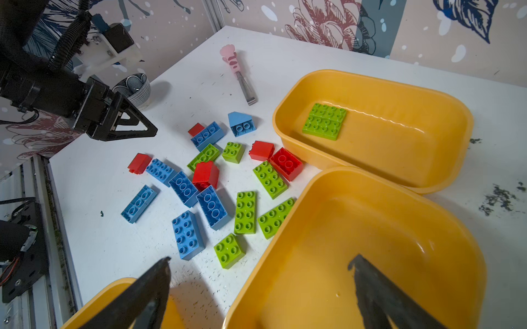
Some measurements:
If the blue brick at x=132, y=211 were pushed a little toward the right edge of the frame, would it get farther from the centre? Answer: No.
If the box drawn around the blue brick at x=132, y=211 is expanded until it covers the green lego at x=229, y=252 too, which vertical edge of the box stays where it was, the left or right one? Answer: Left.
